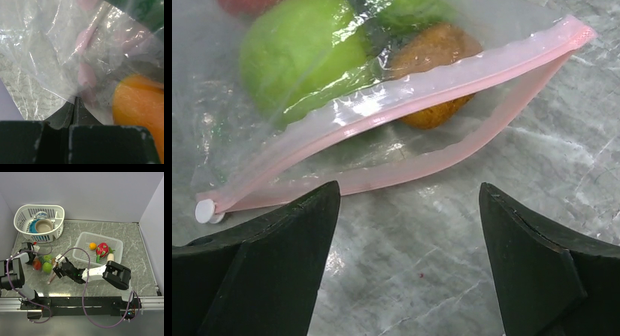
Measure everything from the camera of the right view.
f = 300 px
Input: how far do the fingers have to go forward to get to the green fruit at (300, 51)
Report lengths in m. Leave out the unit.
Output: 0.051
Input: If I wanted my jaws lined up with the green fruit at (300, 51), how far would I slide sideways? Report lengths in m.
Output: left: 0.054
